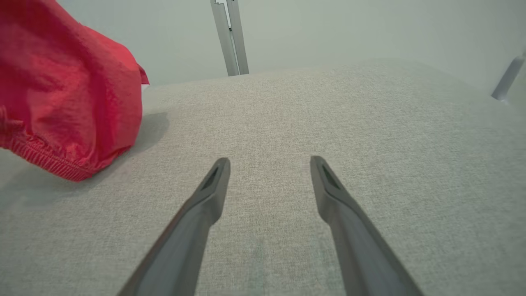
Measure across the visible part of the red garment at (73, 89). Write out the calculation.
Physical size ≈ 14.9 cm
Opposite edges: (73, 19), (73, 180)
Apparent size = 180 - 19 = 161 px
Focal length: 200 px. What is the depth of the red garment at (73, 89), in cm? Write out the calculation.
Depth = focal length · physical size / apparent size = 200 · 14.9 / 161 = 18.5 cm
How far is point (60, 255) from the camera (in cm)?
15.9
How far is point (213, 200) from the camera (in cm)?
8.1
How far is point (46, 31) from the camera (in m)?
0.163
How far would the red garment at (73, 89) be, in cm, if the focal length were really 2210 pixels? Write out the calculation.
Depth = focal length · physical size / apparent size = 2210 · 14.9 / 161 = 204.5 cm
